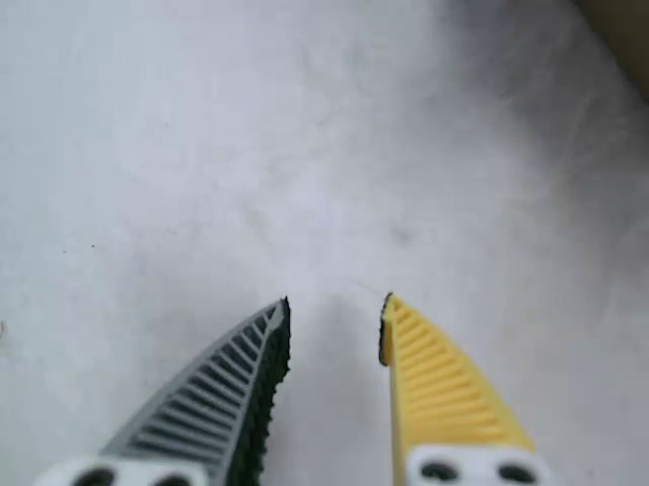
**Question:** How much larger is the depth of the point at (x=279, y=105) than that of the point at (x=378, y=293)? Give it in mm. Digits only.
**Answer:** 37

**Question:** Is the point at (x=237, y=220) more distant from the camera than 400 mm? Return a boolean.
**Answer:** false

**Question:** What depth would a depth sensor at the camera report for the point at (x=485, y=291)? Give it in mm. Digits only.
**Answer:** 169

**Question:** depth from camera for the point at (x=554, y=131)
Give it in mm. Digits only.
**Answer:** 172

